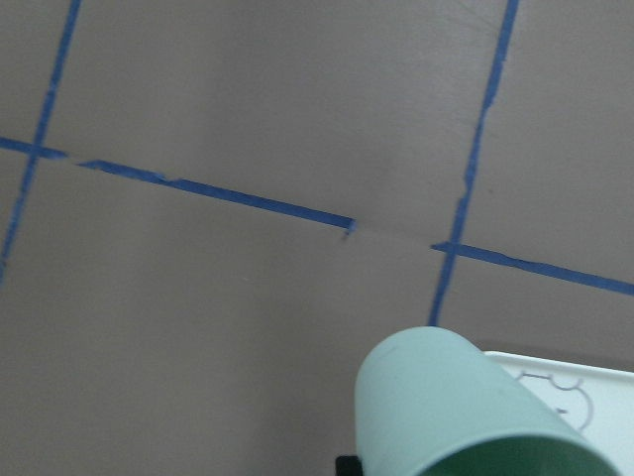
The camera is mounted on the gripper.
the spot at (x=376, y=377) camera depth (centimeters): 17.6
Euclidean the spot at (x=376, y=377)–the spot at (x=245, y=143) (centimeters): 29.7
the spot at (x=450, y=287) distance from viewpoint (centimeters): 40.9
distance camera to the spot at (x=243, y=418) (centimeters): 40.9
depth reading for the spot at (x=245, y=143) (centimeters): 42.1
